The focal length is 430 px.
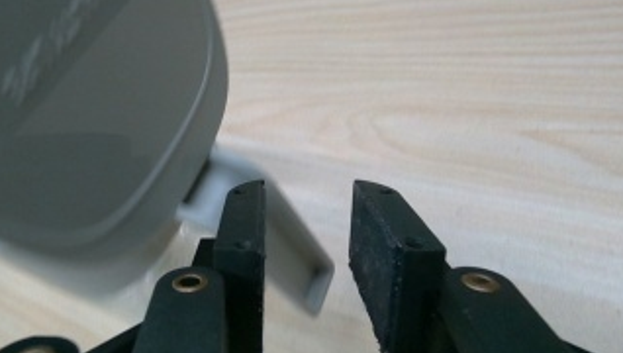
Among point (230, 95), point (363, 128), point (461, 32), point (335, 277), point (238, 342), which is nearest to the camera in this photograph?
point (238, 342)

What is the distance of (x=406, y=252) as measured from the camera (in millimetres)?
75

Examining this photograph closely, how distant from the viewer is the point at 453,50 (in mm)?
241

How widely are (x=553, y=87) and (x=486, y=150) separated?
0.045m

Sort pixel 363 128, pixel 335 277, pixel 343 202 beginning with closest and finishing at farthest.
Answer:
pixel 335 277 → pixel 343 202 → pixel 363 128

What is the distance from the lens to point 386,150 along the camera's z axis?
0.215 m

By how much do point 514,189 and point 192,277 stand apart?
155 millimetres

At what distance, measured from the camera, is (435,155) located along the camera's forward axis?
20.5 cm

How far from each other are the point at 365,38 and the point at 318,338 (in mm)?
182

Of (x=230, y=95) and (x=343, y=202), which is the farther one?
(x=230, y=95)

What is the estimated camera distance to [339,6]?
296 millimetres

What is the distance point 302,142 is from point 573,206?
126mm

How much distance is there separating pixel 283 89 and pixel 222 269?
204 millimetres

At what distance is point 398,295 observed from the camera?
77 millimetres

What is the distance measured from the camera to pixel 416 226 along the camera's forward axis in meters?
0.084

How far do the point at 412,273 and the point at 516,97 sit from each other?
166 millimetres

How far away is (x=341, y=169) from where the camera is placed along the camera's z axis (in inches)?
8.50

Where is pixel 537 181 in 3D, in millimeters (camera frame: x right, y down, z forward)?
(92, 2, 184)

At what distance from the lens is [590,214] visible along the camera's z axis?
0.557ft

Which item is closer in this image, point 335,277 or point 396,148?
point 335,277

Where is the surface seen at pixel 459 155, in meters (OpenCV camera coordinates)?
(0.067, -0.009, 0.201)

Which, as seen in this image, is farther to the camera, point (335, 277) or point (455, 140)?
point (455, 140)

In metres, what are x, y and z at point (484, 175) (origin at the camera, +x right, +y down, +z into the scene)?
(0.074, 0.000, 0.192)
